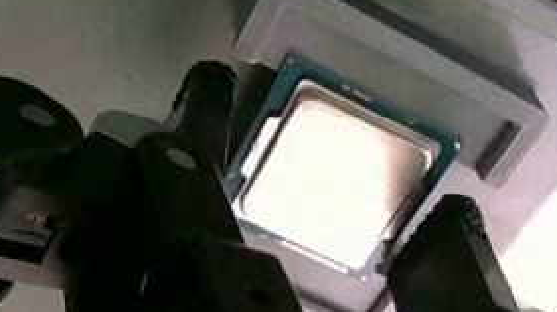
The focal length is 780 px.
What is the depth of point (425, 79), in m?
0.142
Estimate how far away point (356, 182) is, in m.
0.151
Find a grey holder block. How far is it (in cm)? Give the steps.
Pixel: (330, 28)
Endpoints: (254, 6), (533, 143)
Size in pixels = sqrt((533 - 254)**2 + (143 - 6)**2) = 311 px
True size ~ 5.7 cm
Depth = focal length * true size / size in pixels = 780 * 5.7 / 311 = 14.3 cm
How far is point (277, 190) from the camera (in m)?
0.152
